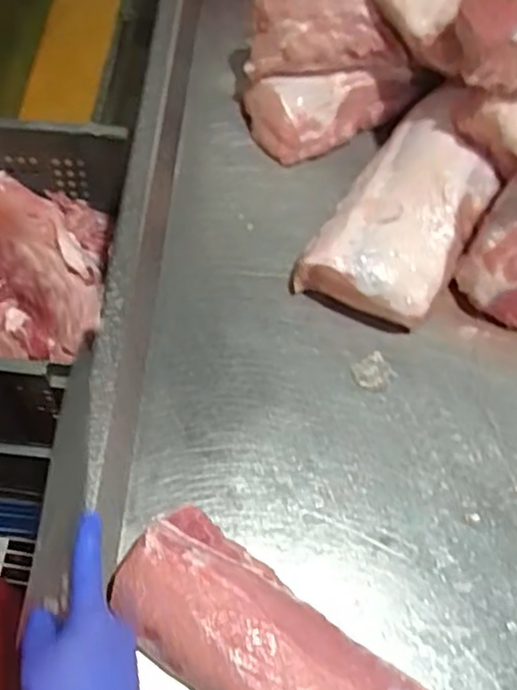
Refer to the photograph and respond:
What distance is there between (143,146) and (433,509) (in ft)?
1.580

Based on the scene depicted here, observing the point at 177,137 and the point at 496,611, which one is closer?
the point at 496,611

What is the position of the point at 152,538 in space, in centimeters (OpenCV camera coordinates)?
(-8.4, 15.4, 51.1)

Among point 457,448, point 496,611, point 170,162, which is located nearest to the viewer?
point 496,611

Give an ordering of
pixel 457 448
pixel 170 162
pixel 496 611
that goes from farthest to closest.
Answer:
pixel 170 162
pixel 457 448
pixel 496 611

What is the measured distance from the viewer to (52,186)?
38.48 inches

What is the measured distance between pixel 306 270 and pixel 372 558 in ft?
0.944

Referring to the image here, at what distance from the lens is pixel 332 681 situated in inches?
18.74

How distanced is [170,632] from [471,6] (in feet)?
2.056

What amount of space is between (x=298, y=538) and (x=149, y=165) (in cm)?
42.8

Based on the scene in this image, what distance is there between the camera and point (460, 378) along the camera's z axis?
713 mm

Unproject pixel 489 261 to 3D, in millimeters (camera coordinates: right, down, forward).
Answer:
(218, -72, 720)

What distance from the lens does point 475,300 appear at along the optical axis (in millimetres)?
742

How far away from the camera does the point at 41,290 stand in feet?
1.205

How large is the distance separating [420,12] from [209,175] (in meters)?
0.256

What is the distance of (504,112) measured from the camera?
0.710 m

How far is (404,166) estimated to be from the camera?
29.50 inches

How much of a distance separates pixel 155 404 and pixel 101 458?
0.269 ft

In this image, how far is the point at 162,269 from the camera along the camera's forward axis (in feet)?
2.376

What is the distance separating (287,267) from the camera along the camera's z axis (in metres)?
0.739

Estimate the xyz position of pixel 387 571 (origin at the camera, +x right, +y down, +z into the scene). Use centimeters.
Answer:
(11.0, 20.1, 58.8)

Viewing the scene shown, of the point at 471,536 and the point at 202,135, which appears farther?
the point at 202,135
